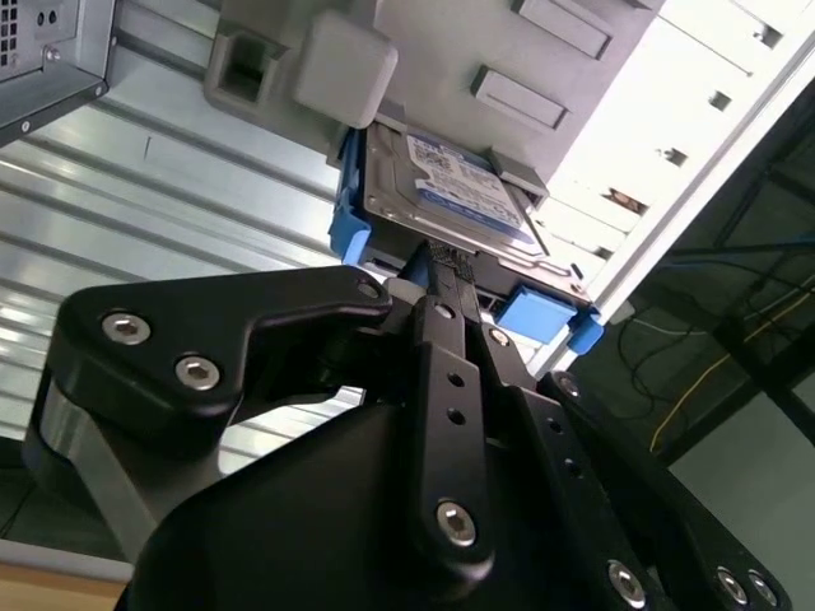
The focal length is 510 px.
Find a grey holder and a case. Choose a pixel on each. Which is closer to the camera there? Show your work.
Grey holder: at (357, 65), depth ~ 15.9 cm
Case: at (38, 51), depth ~ 23.9 cm
Comparison: 15.9 < 23.9
Answer: grey holder
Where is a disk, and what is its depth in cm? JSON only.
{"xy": [465, 192], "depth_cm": 24.0}
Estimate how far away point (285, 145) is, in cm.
31.8
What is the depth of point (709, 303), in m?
1.404
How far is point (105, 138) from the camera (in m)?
0.309
